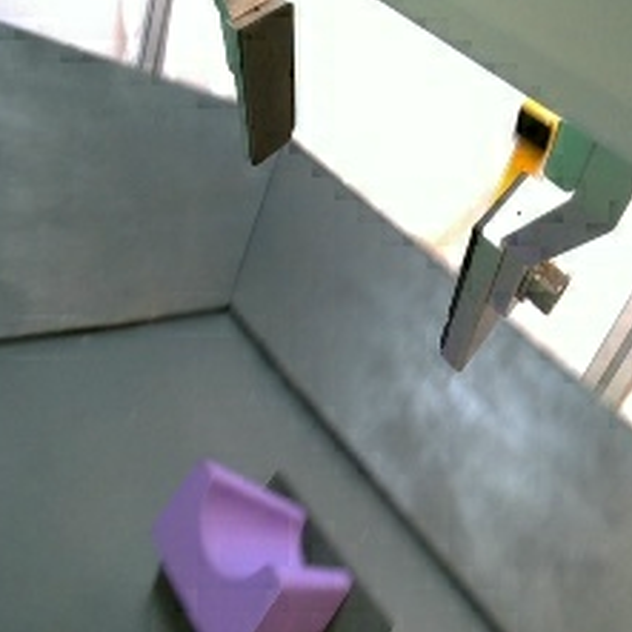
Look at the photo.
Q1. depth from camera for the spot at x=344, y=381
Round it. Write numbers in words.
A1. forty-nine centimetres

Q2. Could you estimate how far the spot at x=270, y=27 is from the camera? Round it. Write numbers in words.
A2. fourteen centimetres

Q3. What's the straight distance from the spot at x=184, y=550 over to the spot at x=224, y=550? Round it. Write numbers in words.
A3. three centimetres

Q4. From the viewpoint of this shot, is the spot at x=184, y=550 under 40 centimetres away?
A4. yes

Q5. Camera distance of the spot at x=275, y=235? Round it. Write numbers in words.
A5. fifty-eight centimetres

Q6. depth of the spot at x=341, y=327
Round it. Write numbers in words.
A6. fifty-two centimetres

Q7. how far is it the spot at x=270, y=27 to the spot at x=275, y=235
Round it. Write numbers in words.
A7. forty-five centimetres

